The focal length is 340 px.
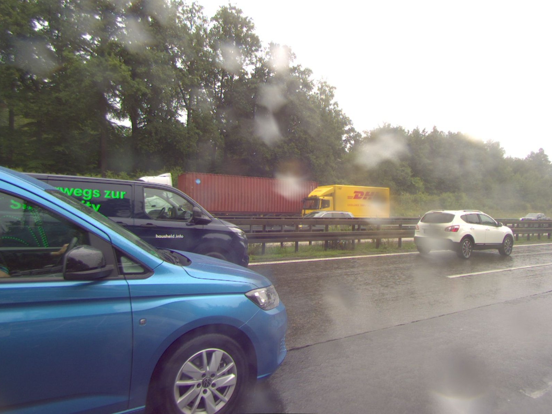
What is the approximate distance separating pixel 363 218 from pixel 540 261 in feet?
18.8

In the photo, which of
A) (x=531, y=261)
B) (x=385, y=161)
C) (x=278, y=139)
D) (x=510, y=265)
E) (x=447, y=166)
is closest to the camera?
(x=510, y=265)

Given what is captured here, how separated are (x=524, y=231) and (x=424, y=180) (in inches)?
2296

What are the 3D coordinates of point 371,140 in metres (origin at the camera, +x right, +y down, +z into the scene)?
(21.62, -14.40, 76.47)

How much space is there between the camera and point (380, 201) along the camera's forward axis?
1166 inches

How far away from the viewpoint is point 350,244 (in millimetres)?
13296

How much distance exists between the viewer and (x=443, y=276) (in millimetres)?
10873

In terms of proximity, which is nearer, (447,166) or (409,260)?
(409,260)

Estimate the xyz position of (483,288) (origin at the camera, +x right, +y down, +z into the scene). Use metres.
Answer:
(7.39, 2.77, 11.96)

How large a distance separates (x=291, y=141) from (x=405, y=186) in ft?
103

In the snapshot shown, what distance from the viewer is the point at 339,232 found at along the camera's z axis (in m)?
12.6

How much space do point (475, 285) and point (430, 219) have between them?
2.80 metres

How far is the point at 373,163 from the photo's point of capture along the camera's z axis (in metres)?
65.9

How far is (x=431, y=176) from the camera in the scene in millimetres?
77817

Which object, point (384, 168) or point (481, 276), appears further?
point (384, 168)

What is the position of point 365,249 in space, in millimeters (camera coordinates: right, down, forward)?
(3406, 1571, 12883)

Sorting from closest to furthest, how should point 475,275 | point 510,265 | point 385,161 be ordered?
point 510,265, point 475,275, point 385,161

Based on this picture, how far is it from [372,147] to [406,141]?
8.26 m

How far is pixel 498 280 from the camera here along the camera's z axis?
12107 millimetres

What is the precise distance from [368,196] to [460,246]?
17684 mm

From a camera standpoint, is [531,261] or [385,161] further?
[385,161]

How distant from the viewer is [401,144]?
73394mm

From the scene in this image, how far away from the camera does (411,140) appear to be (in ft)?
249
